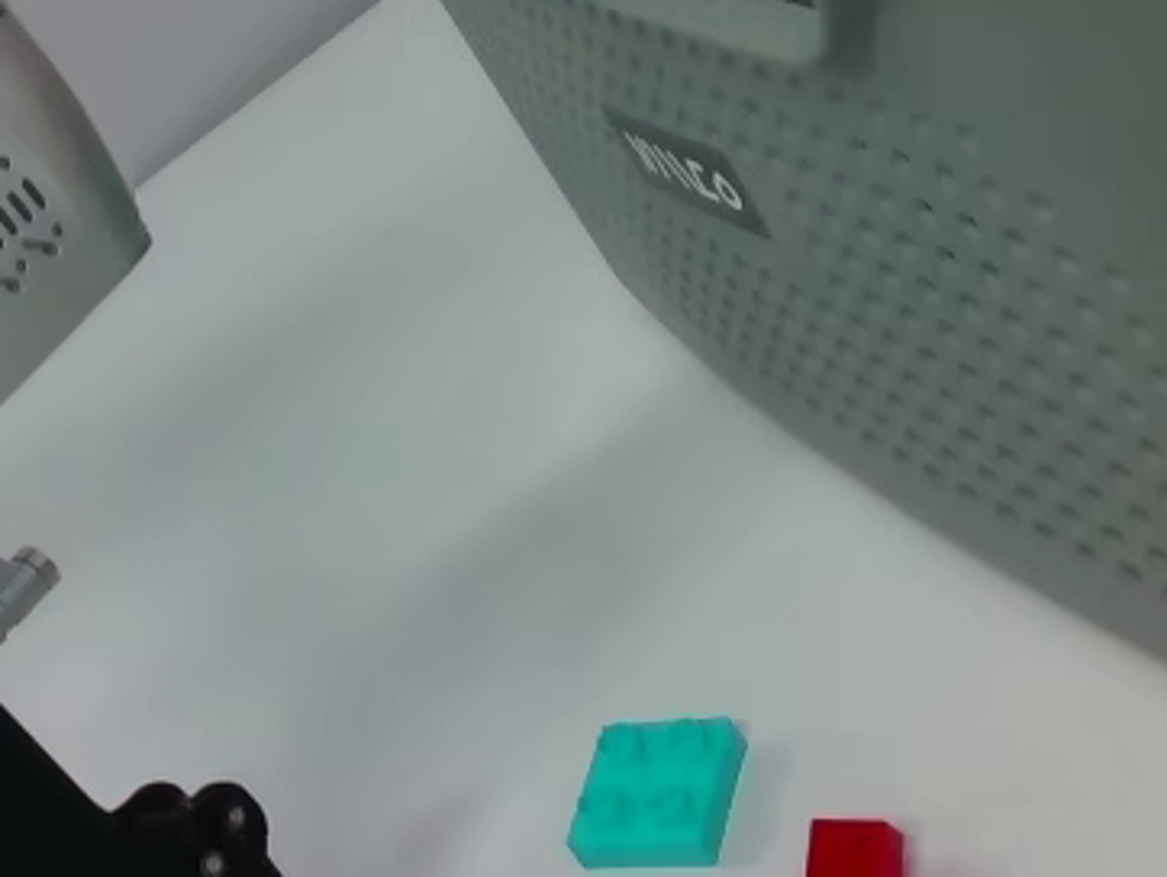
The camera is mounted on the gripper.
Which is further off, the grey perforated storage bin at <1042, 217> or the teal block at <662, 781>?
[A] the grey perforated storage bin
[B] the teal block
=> B
